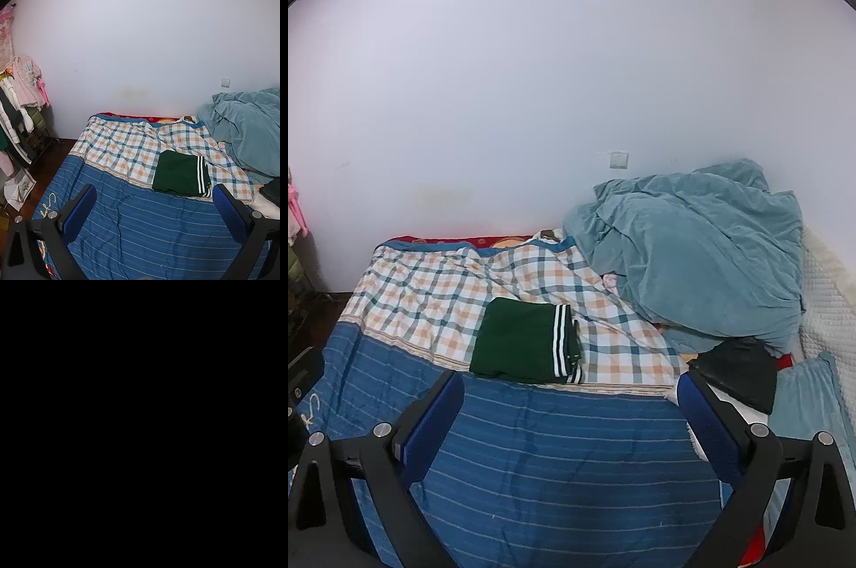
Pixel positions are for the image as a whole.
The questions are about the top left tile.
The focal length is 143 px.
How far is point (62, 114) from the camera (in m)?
1.485
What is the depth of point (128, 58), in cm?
99.4
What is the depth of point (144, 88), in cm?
115.2
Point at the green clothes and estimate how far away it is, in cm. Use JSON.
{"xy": [181, 172], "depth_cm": 76.3}
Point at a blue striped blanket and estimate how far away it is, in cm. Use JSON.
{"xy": [152, 235], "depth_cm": 56.2}
